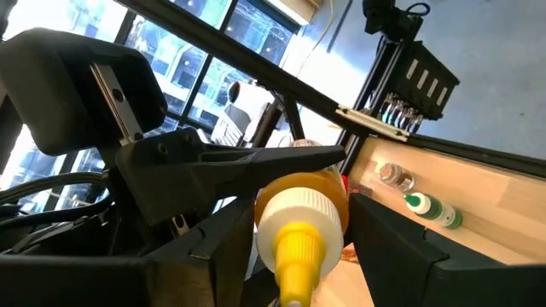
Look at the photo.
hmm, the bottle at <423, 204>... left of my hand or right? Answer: Right
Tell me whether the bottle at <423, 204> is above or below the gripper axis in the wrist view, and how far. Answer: 5.3 inches down
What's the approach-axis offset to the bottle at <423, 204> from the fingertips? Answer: 9.3 inches
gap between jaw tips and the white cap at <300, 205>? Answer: 1.2 inches
